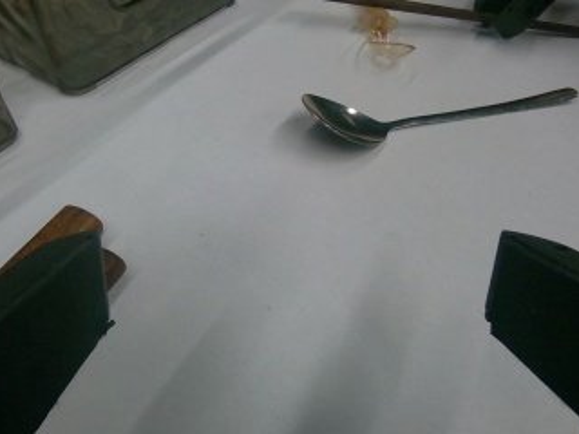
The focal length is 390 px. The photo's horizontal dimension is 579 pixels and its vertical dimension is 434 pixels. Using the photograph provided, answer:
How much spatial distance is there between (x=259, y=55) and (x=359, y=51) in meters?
0.07

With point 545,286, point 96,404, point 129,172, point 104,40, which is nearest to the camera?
point 545,286

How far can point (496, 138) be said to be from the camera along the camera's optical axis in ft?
0.72

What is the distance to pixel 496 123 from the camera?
22.8 centimetres

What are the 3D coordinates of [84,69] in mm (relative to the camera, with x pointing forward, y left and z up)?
(188, 103, 74)

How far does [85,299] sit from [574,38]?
0.38 metres

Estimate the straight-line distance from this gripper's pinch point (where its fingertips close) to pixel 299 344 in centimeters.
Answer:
4.1

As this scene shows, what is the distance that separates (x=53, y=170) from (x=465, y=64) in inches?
9.98

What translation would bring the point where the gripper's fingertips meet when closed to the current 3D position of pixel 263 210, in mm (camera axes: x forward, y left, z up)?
(52, 12, 10)

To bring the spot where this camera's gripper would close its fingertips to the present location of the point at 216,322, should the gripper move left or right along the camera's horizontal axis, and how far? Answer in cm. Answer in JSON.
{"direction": "left", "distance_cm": 2.6}

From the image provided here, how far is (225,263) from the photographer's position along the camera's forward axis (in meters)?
0.15

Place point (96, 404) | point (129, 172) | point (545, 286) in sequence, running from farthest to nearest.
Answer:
point (129, 172) > point (96, 404) > point (545, 286)

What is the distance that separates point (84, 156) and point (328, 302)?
0.407 ft

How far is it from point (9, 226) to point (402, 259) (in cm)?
15.4

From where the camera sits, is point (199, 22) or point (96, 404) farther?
point (199, 22)

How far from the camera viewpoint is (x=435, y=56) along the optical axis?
267 mm

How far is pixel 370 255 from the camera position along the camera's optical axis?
16.0 cm

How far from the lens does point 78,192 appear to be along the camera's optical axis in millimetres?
157

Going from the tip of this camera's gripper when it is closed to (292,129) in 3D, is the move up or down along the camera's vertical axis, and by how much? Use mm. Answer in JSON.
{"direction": "up", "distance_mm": 52}

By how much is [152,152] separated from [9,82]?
9.3cm

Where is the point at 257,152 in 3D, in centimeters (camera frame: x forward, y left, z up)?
(18.7, 1.5, 3.1)

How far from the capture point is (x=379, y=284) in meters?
0.15

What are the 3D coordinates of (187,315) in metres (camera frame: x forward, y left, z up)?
(0.133, 0.035, -0.034)

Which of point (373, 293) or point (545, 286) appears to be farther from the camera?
point (373, 293)

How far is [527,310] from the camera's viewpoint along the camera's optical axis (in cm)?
7.6

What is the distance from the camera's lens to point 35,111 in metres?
0.18

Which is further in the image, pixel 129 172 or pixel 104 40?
pixel 104 40
